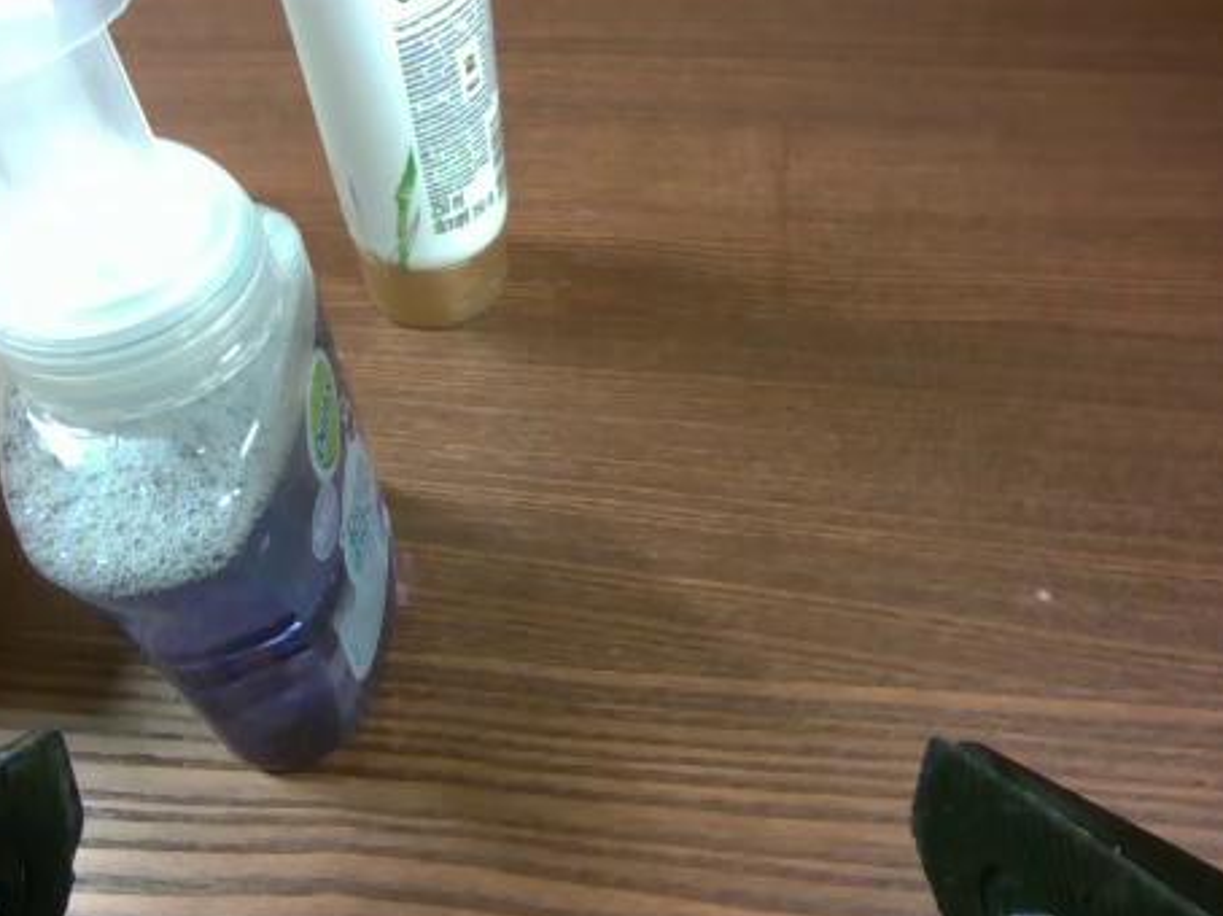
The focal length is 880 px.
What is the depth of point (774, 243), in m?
0.295
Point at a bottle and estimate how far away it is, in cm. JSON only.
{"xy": [206, 462], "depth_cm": 12.8}
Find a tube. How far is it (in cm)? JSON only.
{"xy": [400, 138], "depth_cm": 22.4}
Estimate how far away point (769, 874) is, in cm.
18.5
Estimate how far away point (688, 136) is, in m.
0.331
